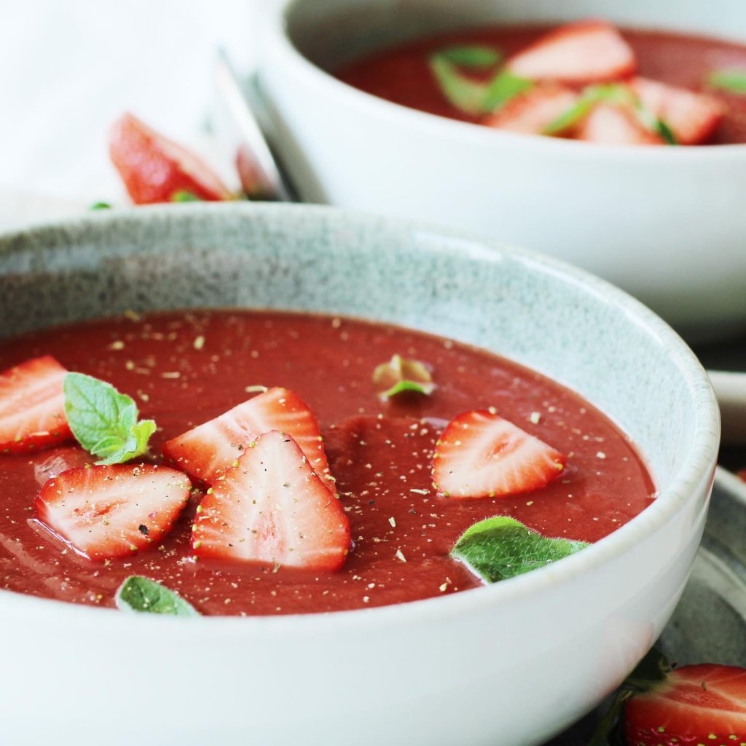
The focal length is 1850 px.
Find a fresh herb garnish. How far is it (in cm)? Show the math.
Location: (508, 548)
Edges: (454, 548), (586, 546)
Size in pixels = √((586 - 454)² + (548 - 546)²) = 132 px
True size ≈ 2.4 cm
Depth = focal length × true size / size in pixels = 1850 × 2.4 / 132 = 33.6 cm
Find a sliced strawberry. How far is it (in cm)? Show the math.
Location: (244, 430)
Edges: (163, 452), (317, 423)
Size in pixels = √((317 - 163)² + (452 - 423)²) = 157 px
True size ≈ 3.1 cm
Depth = focal length × true size / size in pixels = 1850 × 3.1 / 157 = 36.5 cm
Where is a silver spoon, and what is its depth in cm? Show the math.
Location: (245, 137)
Edges: (218, 51), (272, 199)
Size in pixels = √((272 - 218)² + (199 - 51)²) = 158 px
True size ≈ 4.1 cm
Depth = focal length × true size / size in pixels = 1850 × 4.1 / 158 = 48.0 cm
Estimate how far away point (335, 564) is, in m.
0.329
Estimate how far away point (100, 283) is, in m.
0.414
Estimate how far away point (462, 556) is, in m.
0.334
